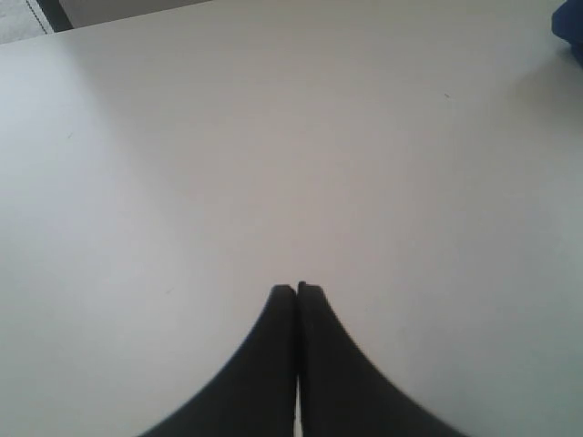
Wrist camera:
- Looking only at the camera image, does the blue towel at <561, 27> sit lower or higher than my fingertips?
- higher
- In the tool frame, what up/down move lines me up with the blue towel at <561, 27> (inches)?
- up: 2.9 inches
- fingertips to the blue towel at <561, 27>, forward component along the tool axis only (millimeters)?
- 319 millimeters
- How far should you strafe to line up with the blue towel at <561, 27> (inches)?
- right: 9.2 inches
